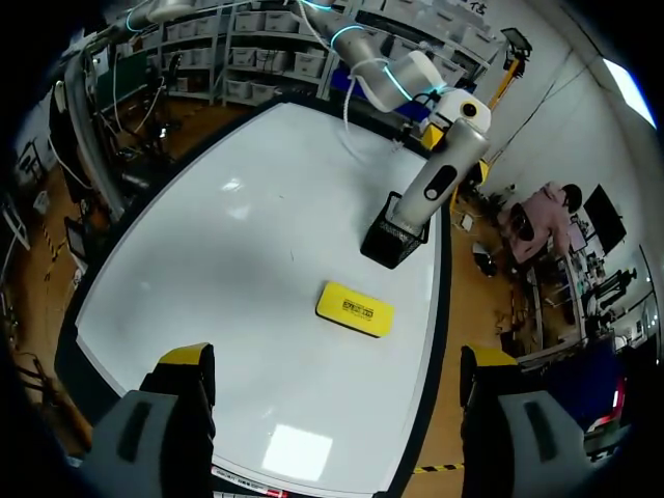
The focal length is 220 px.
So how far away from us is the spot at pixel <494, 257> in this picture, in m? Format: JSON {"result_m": 1.800}
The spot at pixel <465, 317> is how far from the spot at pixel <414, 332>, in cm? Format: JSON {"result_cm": 134.7}
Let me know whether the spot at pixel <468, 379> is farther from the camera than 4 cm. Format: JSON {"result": true}
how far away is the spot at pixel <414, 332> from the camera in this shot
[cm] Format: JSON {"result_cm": 33.0}
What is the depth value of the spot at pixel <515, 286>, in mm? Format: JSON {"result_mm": 1710}
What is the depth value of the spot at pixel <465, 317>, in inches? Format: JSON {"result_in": 53.4}
